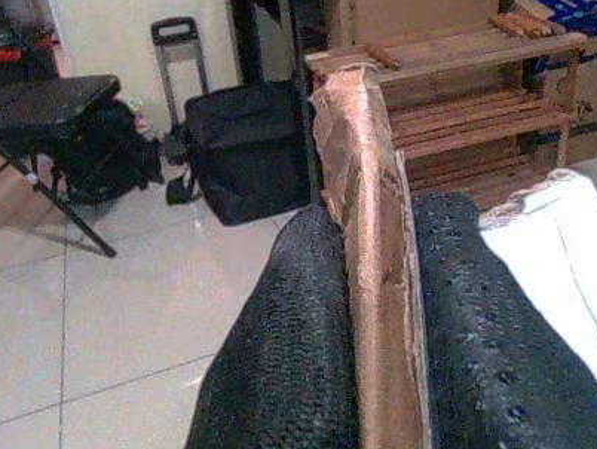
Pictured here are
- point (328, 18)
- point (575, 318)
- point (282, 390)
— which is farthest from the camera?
point (328, 18)

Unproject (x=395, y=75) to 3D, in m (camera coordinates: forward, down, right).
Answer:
(1.198, -0.301, 0.197)

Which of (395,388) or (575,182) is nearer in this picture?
(395,388)

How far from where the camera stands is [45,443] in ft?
3.56

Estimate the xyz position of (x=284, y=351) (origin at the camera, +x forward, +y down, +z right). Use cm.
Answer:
(6.2, 1.3, -0.1)

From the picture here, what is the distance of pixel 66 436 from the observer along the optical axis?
109.2 cm

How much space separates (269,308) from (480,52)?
1307mm

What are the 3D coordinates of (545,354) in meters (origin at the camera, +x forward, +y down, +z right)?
(0.061, 0.013, 0.025)

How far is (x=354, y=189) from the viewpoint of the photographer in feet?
0.27

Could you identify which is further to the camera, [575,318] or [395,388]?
[575,318]

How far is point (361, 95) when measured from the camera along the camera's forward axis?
105mm

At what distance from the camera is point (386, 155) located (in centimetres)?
8.7

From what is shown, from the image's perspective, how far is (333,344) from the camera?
6.3 cm

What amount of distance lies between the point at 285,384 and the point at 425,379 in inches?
0.61

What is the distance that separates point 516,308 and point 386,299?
0.01m

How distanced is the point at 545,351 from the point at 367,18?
1.43 m

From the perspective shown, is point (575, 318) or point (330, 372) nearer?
point (330, 372)

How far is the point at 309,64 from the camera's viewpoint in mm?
1330

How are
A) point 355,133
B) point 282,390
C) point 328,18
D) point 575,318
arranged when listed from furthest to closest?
point 328,18, point 575,318, point 355,133, point 282,390

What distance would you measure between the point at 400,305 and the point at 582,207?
0.287 feet

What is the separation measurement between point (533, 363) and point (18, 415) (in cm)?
125.1

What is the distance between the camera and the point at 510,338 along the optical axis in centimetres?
6.2

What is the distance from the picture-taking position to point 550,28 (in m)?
1.28
